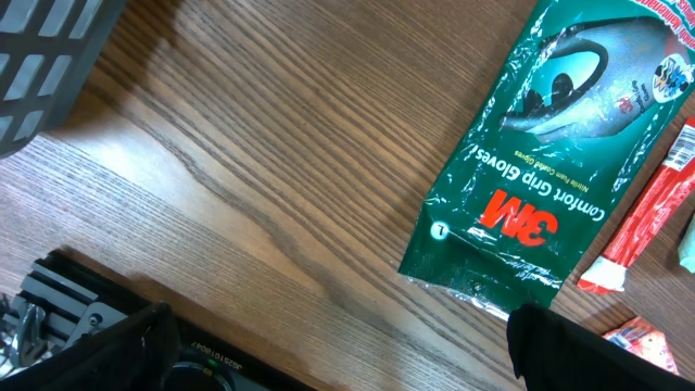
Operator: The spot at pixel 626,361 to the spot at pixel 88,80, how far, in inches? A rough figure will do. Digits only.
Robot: 12
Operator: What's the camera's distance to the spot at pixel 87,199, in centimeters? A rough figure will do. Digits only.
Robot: 27
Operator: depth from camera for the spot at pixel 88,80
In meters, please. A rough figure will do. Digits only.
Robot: 0.24
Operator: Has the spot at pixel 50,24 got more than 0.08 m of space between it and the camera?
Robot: yes
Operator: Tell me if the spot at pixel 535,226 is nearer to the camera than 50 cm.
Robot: yes
